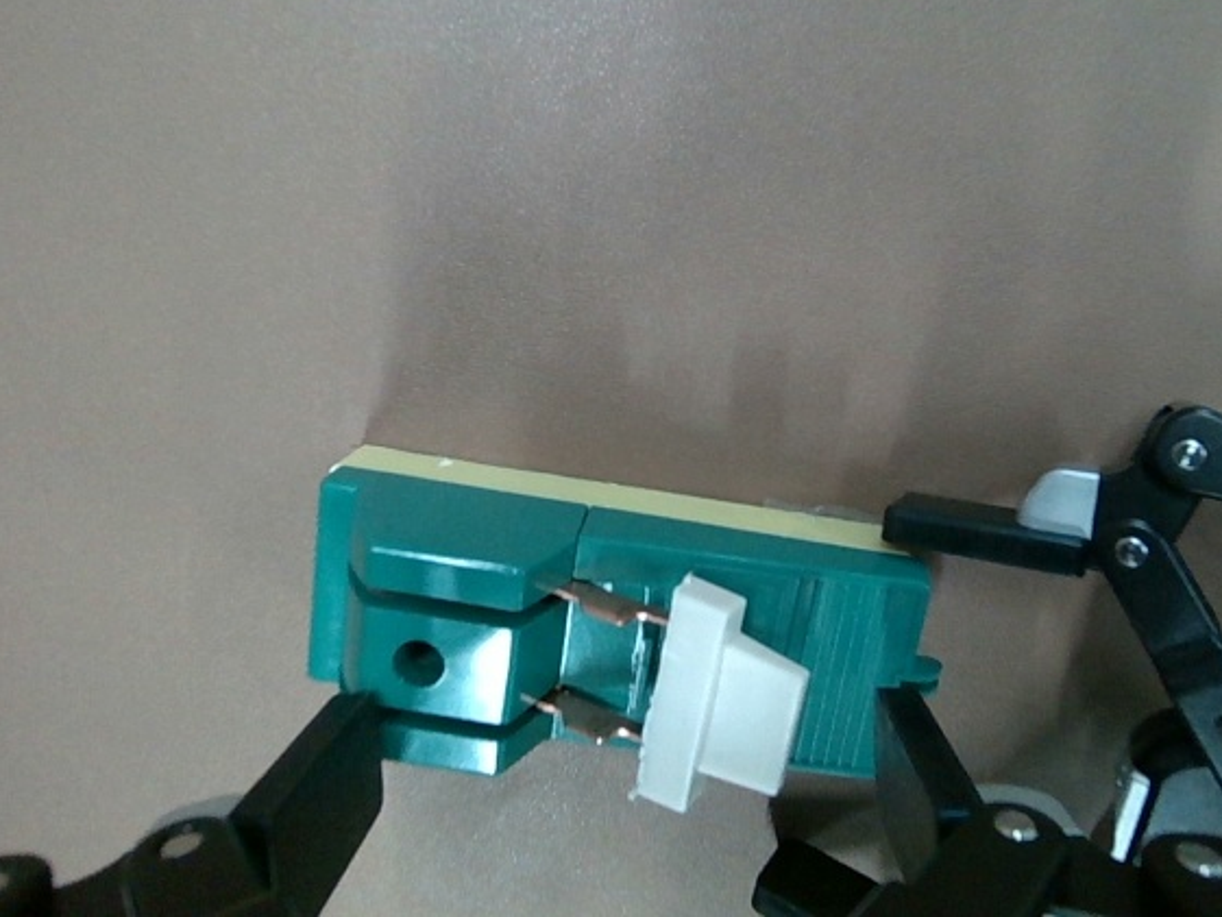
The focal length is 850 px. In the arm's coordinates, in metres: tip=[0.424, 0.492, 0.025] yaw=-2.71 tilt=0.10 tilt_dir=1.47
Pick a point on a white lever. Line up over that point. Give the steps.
White lever: pixel (711, 724)
Spot straight below the gripper: (629, 704)
Gap right in the image ≈ 0.016 m
Gap up in the image ≈ 0.008 m, after correcting for the viewing angle (in raw pixels, the point is below the landing spot)
Image right, in the arm's axes = (cos(yaw), sin(yaw)) = (cos(-2.71), sin(-2.71)) = (-0.908, -0.418)
Image up, in the arm's axes = (-sin(yaw), cos(yaw)) = (0.418, -0.908)
Move = gap right × image right + gap up × image up = 0.016 × (-0.908, -0.418) + 0.008 × (0.418, -0.908) = (-0.011, -0.014) m
New position = tip + move = (0.424, 0.492) + (-0.011, -0.014) = (0.413, 0.478) m
Distance to move = √((-0.011)² + (-0.014)²) = 0.018 m
Lined up before the move (within 0.02 m)? 0.018 < 0.02, so yes
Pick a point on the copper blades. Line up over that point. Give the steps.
Copper blades: pixel (602, 606)
Spot straight below the gripper: (629, 704)
Gap right in the image ≈ -0.004 m
Gap up in the image ≈ 0.026 m
Image right, in the arm's axes = (cos(yaw), sin(yaw)) = (cos(-2.71), sin(-2.71)) = (-0.908, -0.418)
Image up, in the arm's axes = (-sin(yaw), cos(yaw)) = (0.418, -0.908)
Move = gap right × image right + gap up × image up = -0.004 × (-0.908, -0.418) + 0.026 × (0.418, -0.908) = (0.014, -0.022) m
New position = tip + move = (0.424, 0.492) + (0.014, -0.022) = (0.438, 0.470) m
Distance to move = √(0.014² + (-0.022)²) = 0.026 m
Lined up before the move (within 0.02 m)? 0.026 ≥ 0.02, so no
